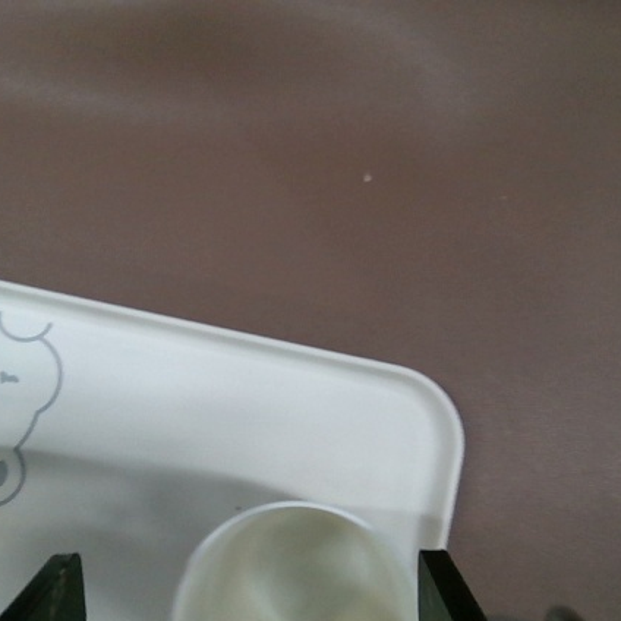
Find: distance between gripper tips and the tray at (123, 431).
11.7 centimetres
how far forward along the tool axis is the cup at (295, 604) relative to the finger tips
7.2 centimetres
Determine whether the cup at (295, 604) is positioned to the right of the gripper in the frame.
yes
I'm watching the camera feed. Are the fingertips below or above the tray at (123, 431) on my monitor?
below
